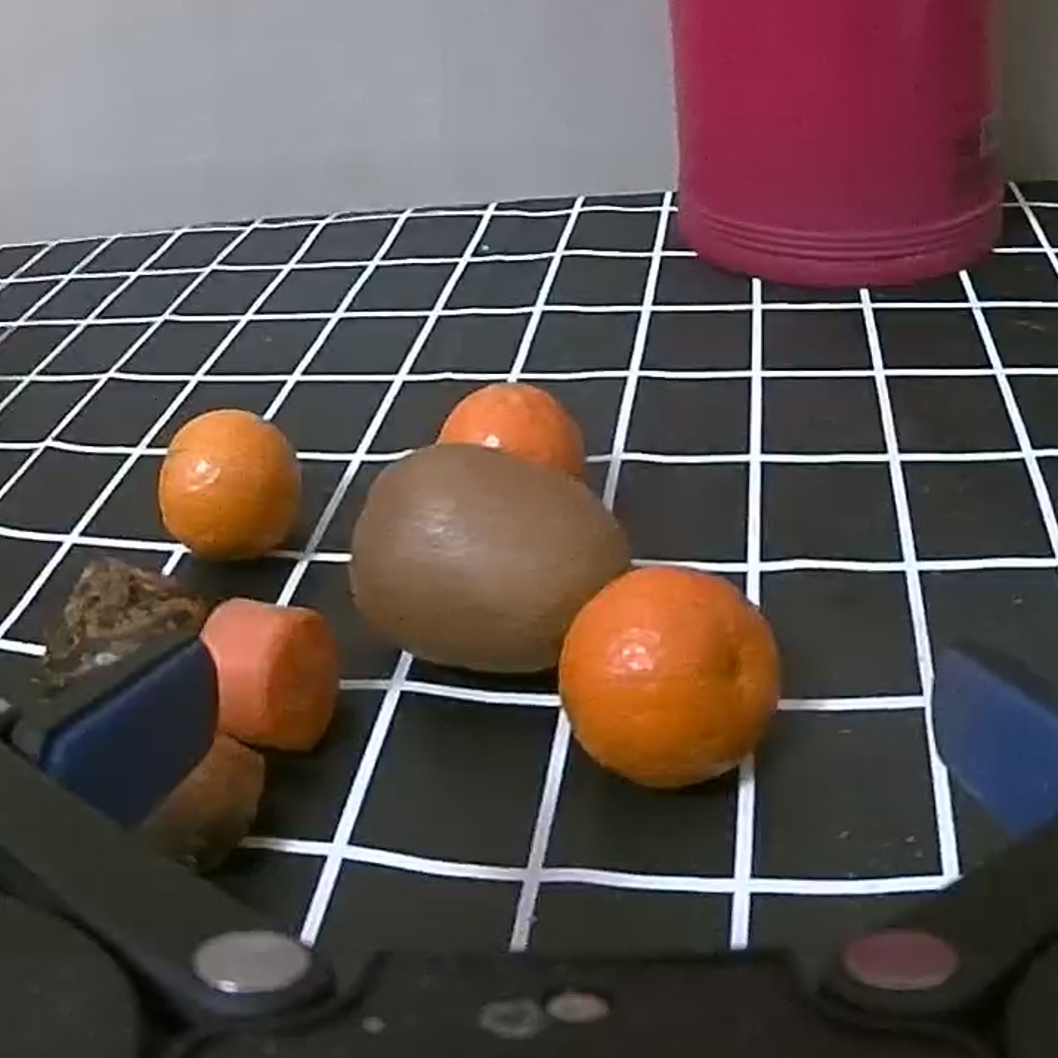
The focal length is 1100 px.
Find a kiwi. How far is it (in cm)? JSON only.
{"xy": [476, 553], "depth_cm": 22.1}
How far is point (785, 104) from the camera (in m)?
0.37
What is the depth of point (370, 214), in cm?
49.6
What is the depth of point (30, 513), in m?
0.31
